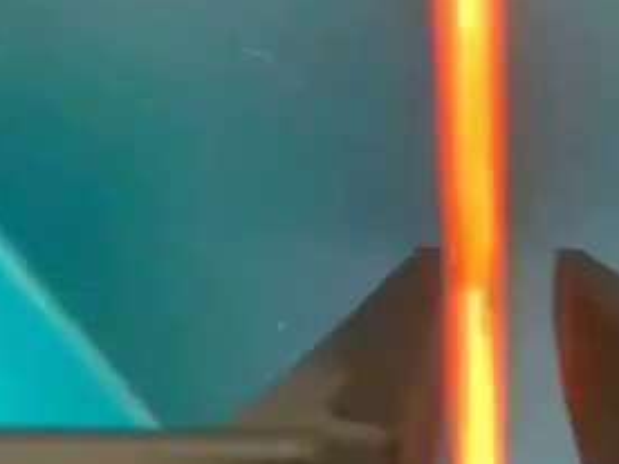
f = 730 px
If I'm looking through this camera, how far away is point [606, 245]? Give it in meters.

0.118

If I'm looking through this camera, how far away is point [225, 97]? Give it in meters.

0.115

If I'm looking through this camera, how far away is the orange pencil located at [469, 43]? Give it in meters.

0.104

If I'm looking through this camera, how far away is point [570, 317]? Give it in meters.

0.088

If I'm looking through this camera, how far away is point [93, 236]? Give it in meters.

0.127

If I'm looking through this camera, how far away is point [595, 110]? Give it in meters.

0.109

